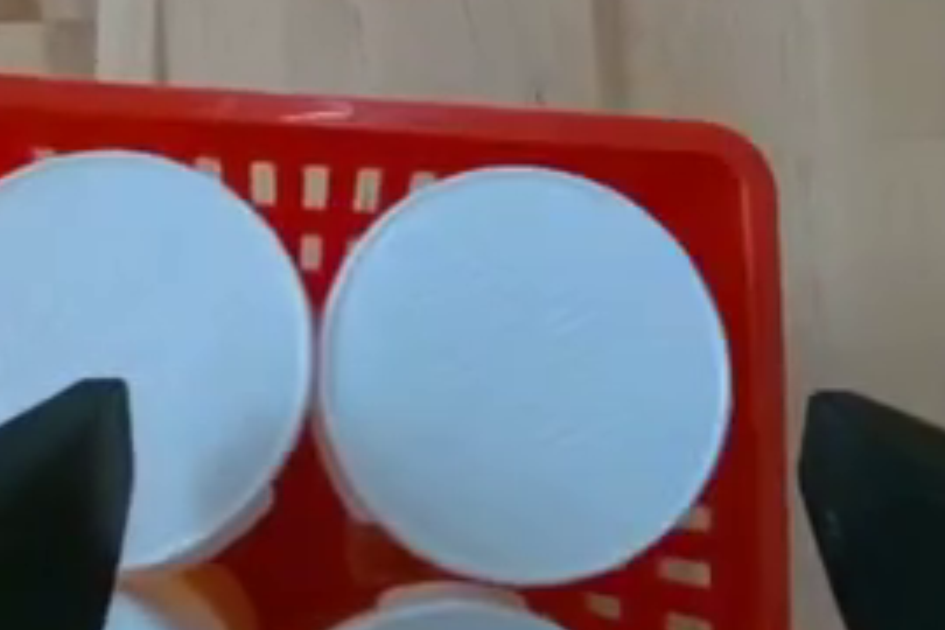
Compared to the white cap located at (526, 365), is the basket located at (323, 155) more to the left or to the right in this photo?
left
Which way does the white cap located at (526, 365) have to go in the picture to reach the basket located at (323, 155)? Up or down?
up
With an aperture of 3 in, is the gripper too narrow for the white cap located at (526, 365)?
no
